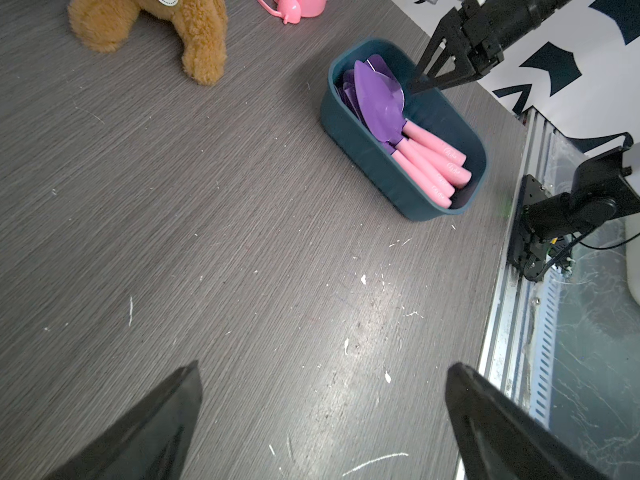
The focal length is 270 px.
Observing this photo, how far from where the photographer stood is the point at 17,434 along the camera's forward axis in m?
0.196

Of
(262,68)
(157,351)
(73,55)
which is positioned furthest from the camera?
(262,68)

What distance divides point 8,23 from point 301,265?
382 millimetres

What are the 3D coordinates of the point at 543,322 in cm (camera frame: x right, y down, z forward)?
(35.0, 12.1, 42.6)

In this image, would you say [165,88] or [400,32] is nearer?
[165,88]

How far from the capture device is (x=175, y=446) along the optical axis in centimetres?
7.9

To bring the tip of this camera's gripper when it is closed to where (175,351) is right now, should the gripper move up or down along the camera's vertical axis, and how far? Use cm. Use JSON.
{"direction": "down", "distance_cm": 4.6}

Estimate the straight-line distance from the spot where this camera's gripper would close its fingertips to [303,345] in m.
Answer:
0.197

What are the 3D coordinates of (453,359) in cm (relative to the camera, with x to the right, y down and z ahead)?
(16.9, 14.2, 34.7)

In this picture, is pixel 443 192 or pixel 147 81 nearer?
pixel 147 81

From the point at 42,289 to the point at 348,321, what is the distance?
0.281 m

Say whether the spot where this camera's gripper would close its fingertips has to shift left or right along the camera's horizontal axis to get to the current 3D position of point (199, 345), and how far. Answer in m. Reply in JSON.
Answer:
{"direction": "left", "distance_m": 0.111}

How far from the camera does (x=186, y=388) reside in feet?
0.280

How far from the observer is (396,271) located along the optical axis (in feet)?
1.161

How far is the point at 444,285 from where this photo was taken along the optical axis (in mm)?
376

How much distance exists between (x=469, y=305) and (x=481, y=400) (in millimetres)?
351

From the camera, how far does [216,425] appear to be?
0.239 m

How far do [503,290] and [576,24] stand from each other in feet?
1.633

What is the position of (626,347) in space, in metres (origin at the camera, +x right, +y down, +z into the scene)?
(0.541, 0.177, 0.482)

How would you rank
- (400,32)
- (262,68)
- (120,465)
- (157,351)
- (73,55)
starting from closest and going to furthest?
(120,465) < (157,351) < (73,55) < (262,68) < (400,32)

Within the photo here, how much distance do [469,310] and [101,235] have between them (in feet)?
1.452

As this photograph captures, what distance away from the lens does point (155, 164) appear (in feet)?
0.921

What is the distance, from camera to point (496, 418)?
0.069m

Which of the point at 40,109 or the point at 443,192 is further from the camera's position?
the point at 443,192

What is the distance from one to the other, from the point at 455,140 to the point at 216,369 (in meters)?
0.433

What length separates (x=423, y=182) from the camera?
377mm

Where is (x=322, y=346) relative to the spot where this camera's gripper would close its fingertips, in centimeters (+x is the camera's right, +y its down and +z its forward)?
(0.3, 5.9, 19.5)
